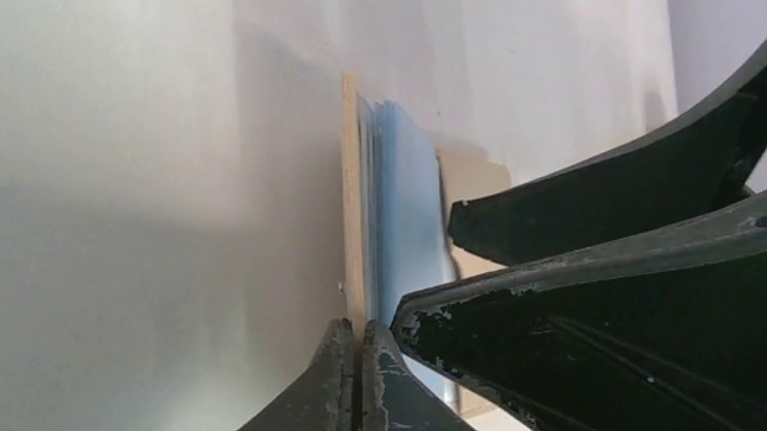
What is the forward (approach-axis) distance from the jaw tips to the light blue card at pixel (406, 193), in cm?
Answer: 4.9 cm
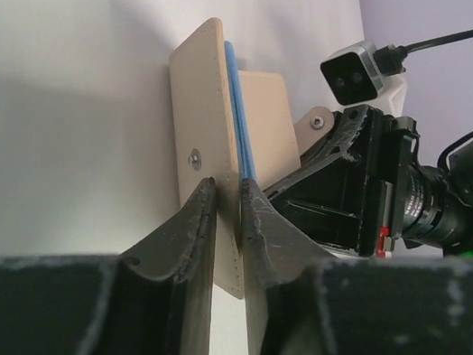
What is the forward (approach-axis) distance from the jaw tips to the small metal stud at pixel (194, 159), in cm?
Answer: 2.0 cm
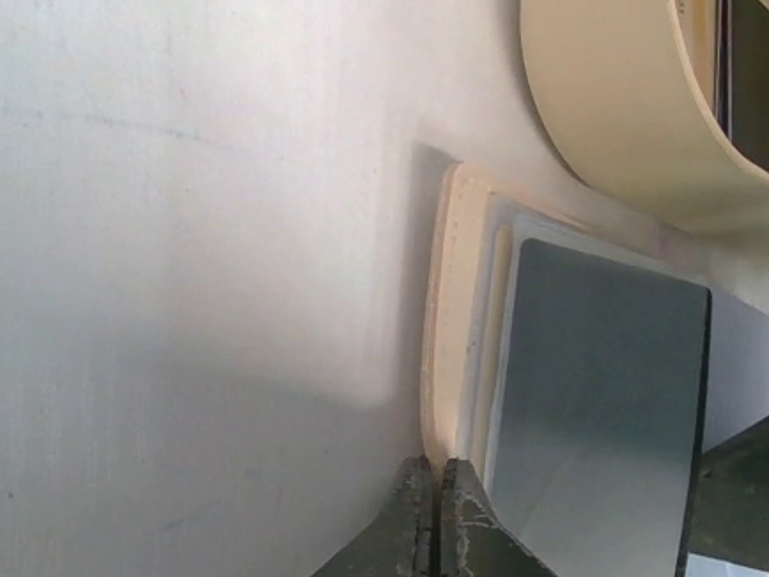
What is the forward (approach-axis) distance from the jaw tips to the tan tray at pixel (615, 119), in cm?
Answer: 7.5 cm
